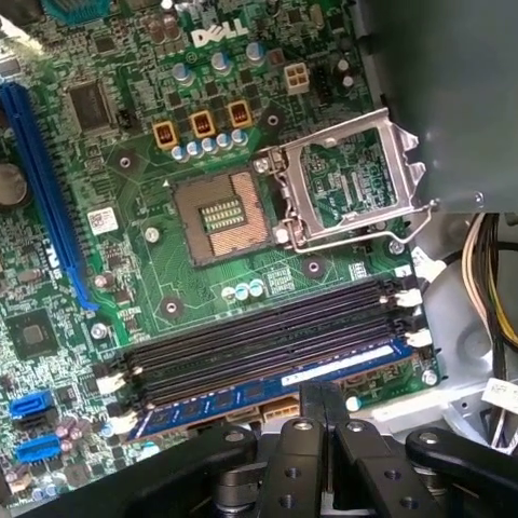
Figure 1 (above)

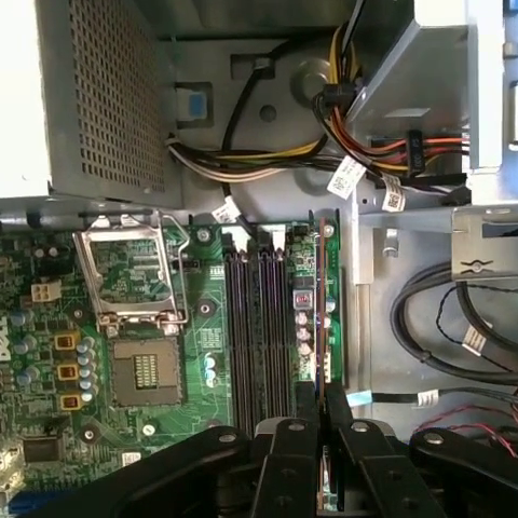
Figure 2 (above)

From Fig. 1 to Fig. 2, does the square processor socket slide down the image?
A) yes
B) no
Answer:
A
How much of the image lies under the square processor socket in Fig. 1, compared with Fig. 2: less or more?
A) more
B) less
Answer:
A
